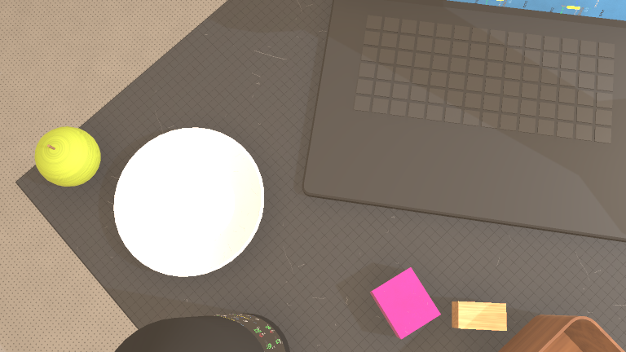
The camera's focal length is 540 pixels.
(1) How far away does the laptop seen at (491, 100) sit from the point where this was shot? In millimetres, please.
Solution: Looks like 559 mm.
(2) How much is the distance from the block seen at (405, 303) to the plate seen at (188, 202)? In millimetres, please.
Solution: Close to 242 mm.
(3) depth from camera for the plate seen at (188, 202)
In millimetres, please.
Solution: I'd estimate 558 mm.
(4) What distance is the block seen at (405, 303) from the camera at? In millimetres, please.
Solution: About 492 mm.
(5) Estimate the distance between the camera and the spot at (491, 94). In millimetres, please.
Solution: The camera is 562 mm from the spot at (491, 94).
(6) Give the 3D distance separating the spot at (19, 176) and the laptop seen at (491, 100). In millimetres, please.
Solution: Approximately 1133 mm.
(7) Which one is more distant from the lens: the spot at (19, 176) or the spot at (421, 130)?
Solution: The spot at (19, 176).
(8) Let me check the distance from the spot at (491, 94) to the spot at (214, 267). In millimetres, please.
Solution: About 335 mm.
